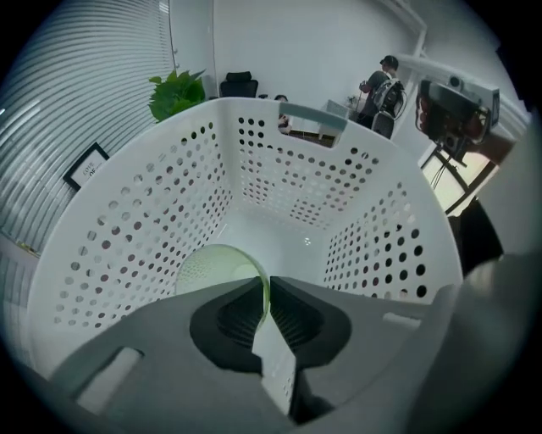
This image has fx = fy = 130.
### Is the spot at pixel (369, 154) less than 0.2 metres away from where the picture was taken? Answer yes or no.
Yes.

### So how far away from us is the spot at pixel (324, 142) in this picture? Use a full sentence.
The spot at pixel (324, 142) lies at roughly 2.084 metres from the camera.

### Distance of the spot at pixel (172, 132) relative to the spot at pixel (294, 105)? Use a full sentence.
From the spot at pixel (294, 105) to the spot at pixel (172, 132) it is 0.141 metres.

### Give me the depth of the spot at pixel (294, 105). Use a full sentence.
Seen from the camera, the spot at pixel (294, 105) lies at a depth of 0.121 metres.

### At what distance from the camera does the spot at pixel (331, 115) appear? Use a full sentence.
The spot at pixel (331, 115) appears at a camera distance of 0.114 metres.

### How far does the camera sit from the spot at pixel (172, 132)? Use a full sentence.
The camera's distance to the spot at pixel (172, 132) comes out to 0.106 metres.

### Say which is nearer to the lens: the spot at pixel (300, 272) or the spot at pixel (218, 136). Use a full sentence.
Depth-wise, of the spot at pixel (300, 272) and the spot at pixel (218, 136), the nearer is the spot at pixel (218, 136).

